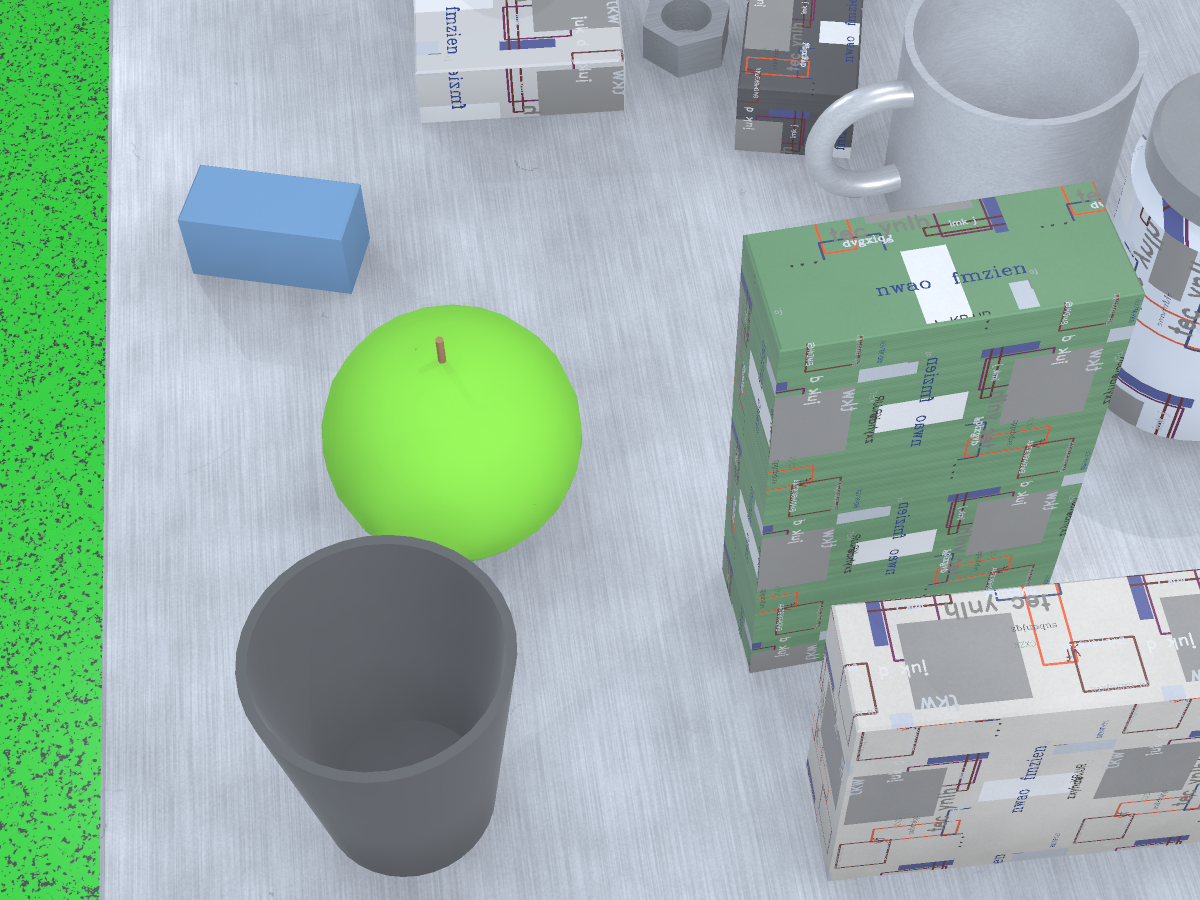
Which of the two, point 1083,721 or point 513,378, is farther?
point 513,378

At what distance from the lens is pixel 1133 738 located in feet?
1.68

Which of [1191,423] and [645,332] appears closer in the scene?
[1191,423]

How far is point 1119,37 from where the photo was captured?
0.69 m

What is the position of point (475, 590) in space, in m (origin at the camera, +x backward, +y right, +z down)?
(-0.534, -0.035, 0.039)

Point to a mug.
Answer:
(1001, 78)

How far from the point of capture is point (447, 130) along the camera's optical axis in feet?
2.47

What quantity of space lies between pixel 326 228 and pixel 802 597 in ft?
0.75

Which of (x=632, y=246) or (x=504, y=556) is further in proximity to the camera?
(x=632, y=246)

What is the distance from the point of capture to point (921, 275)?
48.8 cm

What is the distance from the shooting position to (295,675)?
1.810 feet

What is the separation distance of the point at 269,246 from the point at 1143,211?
0.30 meters

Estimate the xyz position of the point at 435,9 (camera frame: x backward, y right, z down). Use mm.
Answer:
(-754, -65, -174)

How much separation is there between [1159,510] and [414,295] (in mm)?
275

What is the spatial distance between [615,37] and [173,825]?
345 millimetres

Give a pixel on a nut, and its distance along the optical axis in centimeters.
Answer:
(683, 45), 75.5 centimeters

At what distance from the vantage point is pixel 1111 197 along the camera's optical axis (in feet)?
2.38

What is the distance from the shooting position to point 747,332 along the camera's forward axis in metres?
0.52

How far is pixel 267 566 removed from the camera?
638mm
